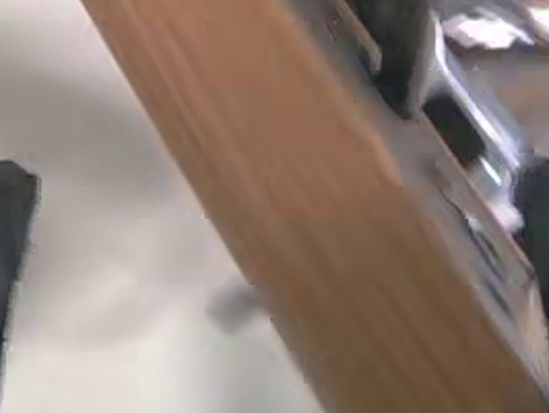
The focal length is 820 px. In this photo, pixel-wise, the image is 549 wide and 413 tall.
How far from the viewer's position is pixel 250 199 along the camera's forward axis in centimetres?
9.7

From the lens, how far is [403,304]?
9.1cm

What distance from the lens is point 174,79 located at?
101mm

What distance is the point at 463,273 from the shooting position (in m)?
0.091

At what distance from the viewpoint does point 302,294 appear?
0.311 ft

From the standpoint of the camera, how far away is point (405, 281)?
9.1cm

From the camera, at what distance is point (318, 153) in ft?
0.310

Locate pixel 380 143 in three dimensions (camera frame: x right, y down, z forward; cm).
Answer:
(1.2, -0.7, 9.4)

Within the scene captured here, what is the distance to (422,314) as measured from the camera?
0.297ft

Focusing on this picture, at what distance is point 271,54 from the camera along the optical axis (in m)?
0.097
